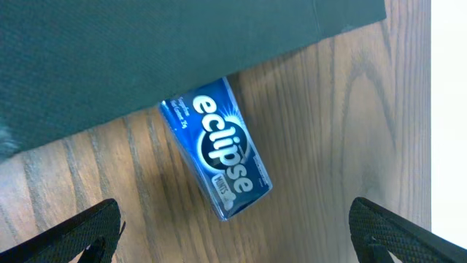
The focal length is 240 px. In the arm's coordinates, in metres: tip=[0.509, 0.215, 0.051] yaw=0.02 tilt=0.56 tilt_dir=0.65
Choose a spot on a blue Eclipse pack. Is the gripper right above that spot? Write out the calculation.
Blue Eclipse pack: pixel (201, 112)
Where the gripper would land: (194, 183)
Offset right in the image ≈ 0.000 m
Offset up in the image ≈ 0.040 m
Image right, in the arm's axes = (cos(yaw), sin(yaw)) = (cos(0.02), sin(0.02)) = (1.000, 0.020)
Image up, in the arm's axes = (-sin(yaw), cos(yaw)) = (-0.020, 1.000)
Move = offset right · image right + offset up · image up = 0.000 · (1.000, 0.020) + 0.040 · (-0.020, 1.000) = (-0.001, 0.040) m
Goal = tip + move = (0.509, 0.215) + (-0.001, 0.040) = (0.508, 0.255) m
Length of the move = √((-0.001)² + 0.040²) = 0.040 m
Lined up (within 0.02 m)? 0.040 ≥ 0.02, so no
